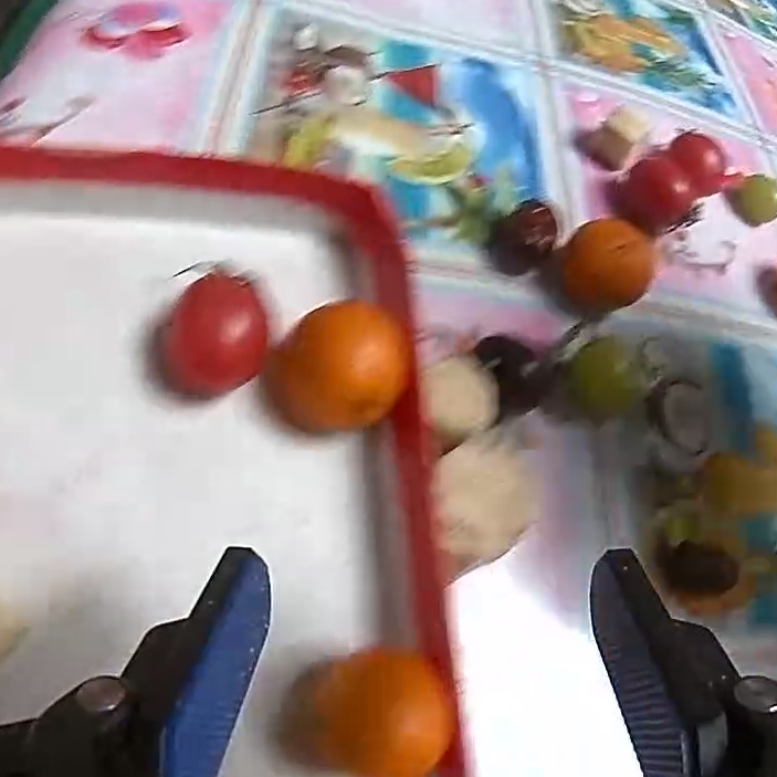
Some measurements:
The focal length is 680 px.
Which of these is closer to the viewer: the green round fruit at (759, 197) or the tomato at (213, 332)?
tomato
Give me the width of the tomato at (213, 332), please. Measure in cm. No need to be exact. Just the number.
3
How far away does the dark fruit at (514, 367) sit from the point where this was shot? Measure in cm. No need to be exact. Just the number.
21
